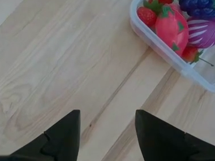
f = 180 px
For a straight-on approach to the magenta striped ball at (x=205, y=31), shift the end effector 6 inches right and 2 inches up.
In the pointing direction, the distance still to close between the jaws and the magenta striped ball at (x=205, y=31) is 6 inches.
